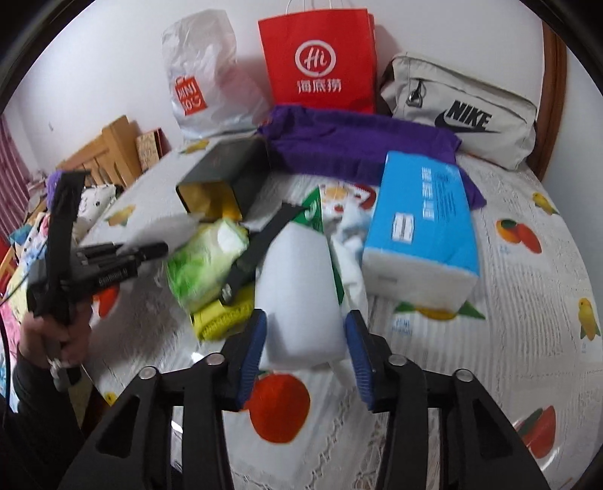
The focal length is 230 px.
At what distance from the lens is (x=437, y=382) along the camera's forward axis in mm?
65

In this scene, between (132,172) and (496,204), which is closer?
(496,204)

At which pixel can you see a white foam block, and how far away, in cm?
(297, 290), 12.1 cm

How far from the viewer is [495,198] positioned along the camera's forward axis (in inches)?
9.95

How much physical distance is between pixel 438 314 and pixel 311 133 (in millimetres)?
379

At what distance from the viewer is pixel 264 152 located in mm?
289

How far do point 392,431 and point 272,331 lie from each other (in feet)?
0.26

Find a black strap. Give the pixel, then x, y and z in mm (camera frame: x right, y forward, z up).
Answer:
(260, 245), at (-31, 158, 7)

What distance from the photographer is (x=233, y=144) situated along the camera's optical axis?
27.5 cm

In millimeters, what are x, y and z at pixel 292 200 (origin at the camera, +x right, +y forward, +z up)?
(-17, 279, 68)

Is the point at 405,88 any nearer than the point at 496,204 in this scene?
No

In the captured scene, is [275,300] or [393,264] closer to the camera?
[275,300]

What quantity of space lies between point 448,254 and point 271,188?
23.7cm

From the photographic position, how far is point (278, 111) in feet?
1.42

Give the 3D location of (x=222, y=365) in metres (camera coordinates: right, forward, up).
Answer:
(-0.030, 0.072, -0.038)

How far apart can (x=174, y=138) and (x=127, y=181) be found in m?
0.34

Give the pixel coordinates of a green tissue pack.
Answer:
(203, 259)

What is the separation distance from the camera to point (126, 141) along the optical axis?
0.66m

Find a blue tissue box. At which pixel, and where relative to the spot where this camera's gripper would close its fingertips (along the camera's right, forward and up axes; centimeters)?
(426, 222), offset (8.6, 2.3, 6.1)

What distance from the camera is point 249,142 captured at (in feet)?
0.89

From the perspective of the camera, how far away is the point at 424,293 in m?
0.16
